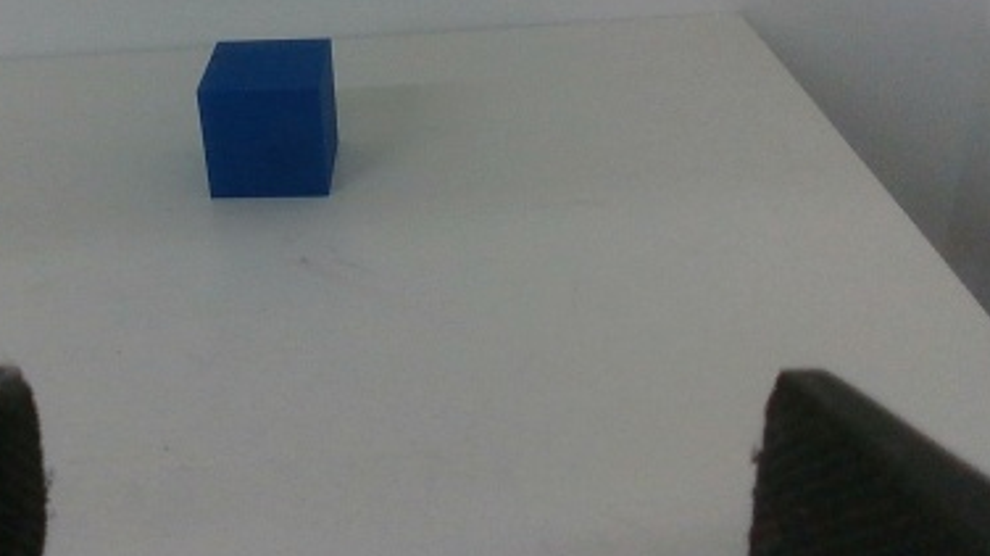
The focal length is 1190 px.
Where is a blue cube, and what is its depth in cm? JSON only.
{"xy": [267, 85], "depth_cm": 47.1}
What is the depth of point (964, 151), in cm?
68.5
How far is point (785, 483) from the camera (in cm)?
11.2
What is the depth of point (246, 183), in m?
0.493
